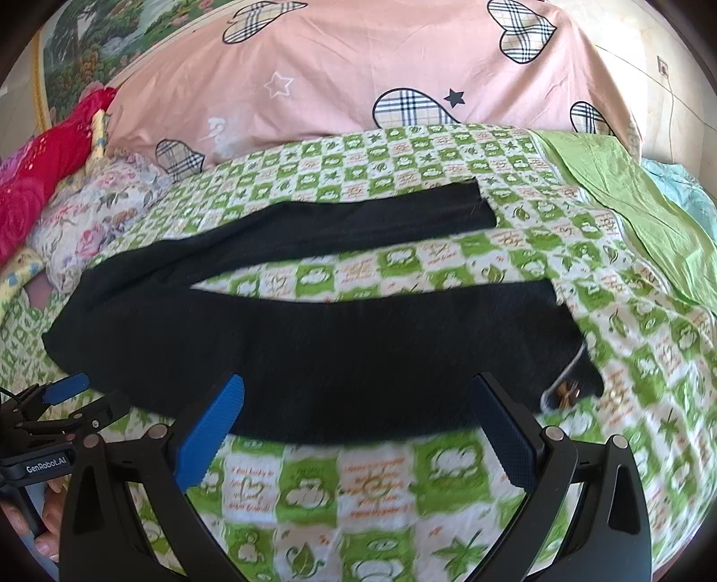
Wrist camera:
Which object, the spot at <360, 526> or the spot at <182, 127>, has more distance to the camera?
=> spot at <182, 127>
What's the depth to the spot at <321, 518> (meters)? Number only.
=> 0.112
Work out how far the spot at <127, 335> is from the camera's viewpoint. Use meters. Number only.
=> 0.228
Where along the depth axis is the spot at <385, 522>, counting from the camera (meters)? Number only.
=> 0.103
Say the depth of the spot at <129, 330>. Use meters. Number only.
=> 0.233
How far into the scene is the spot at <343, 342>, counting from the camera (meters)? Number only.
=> 0.190
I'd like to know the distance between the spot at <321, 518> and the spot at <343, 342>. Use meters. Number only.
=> 0.117
